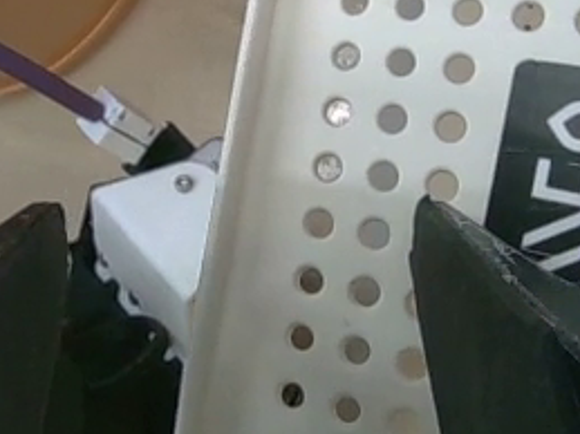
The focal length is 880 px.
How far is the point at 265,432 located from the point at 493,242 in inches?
2.22

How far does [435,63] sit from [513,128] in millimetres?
17

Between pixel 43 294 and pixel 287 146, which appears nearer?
pixel 43 294

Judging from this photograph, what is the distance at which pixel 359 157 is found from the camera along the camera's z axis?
152 millimetres

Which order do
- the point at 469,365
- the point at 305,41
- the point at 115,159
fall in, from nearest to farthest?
1. the point at 469,365
2. the point at 305,41
3. the point at 115,159

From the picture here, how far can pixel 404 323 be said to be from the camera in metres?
0.149

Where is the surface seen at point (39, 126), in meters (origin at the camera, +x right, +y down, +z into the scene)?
(-0.144, -0.052, 0.495)

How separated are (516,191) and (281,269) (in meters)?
0.042

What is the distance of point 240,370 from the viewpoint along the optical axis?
157 mm

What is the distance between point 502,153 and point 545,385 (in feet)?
0.206

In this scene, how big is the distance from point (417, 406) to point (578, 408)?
7.0 centimetres

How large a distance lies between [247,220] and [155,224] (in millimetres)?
99

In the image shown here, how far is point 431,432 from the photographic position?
0.147m

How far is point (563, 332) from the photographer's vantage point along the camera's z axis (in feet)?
0.299

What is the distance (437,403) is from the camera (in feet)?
0.447

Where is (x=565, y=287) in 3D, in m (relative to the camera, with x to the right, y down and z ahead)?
(0.032, 0.008, 0.106)

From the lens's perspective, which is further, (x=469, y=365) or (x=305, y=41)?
(x=305, y=41)

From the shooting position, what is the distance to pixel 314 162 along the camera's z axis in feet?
0.506

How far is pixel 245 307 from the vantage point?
15.7cm

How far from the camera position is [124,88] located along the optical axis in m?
0.476

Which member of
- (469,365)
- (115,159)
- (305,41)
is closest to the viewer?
(469,365)

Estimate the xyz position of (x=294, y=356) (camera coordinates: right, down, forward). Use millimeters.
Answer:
(1, 23, 154)

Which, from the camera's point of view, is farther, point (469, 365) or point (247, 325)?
point (247, 325)
